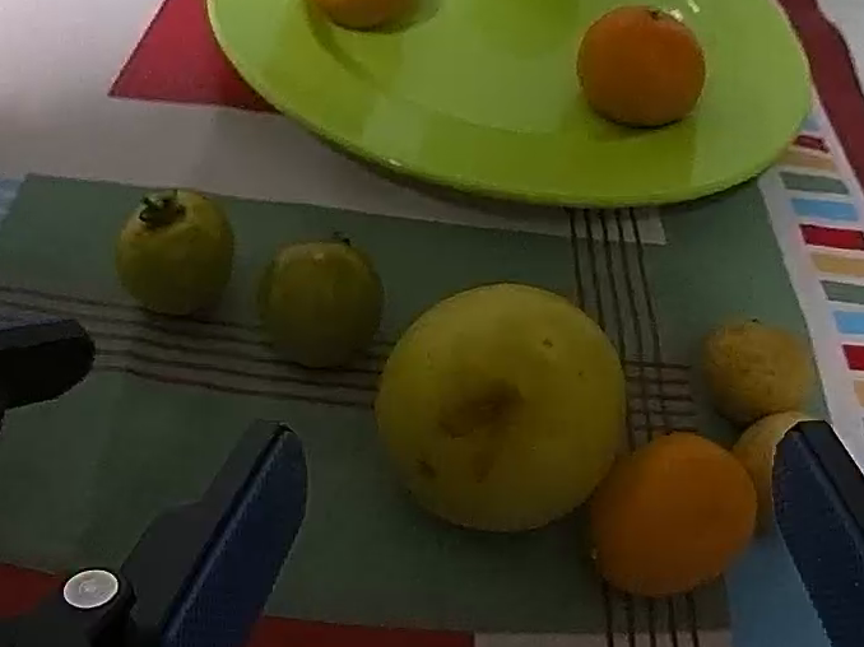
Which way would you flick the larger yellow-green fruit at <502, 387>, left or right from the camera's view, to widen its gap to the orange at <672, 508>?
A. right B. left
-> B
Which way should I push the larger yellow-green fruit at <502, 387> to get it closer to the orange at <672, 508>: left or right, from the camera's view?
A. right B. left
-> A
